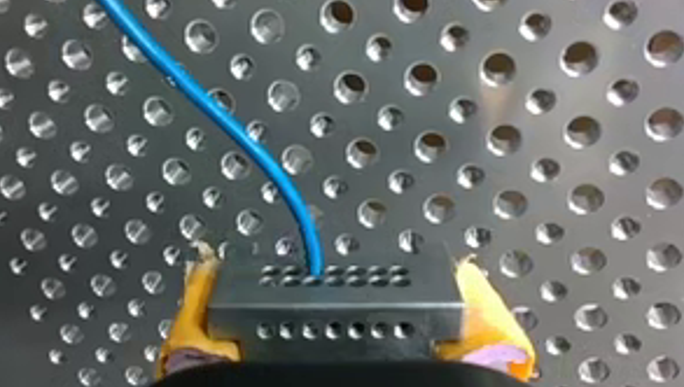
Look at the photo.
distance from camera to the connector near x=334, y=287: 115 millimeters.
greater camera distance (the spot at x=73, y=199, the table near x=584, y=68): The spot at x=73, y=199.
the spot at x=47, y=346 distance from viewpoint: 262 millimeters.
